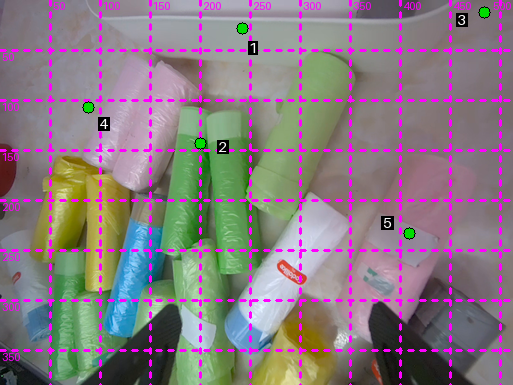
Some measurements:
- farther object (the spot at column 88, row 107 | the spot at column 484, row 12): The spot at column 88, row 107
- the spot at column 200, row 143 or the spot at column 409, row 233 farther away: The spot at column 200, row 143
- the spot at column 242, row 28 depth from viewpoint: 18.4 cm
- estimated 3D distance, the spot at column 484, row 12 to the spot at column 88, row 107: 49.0 cm
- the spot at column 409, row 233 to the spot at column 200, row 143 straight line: 20.0 cm
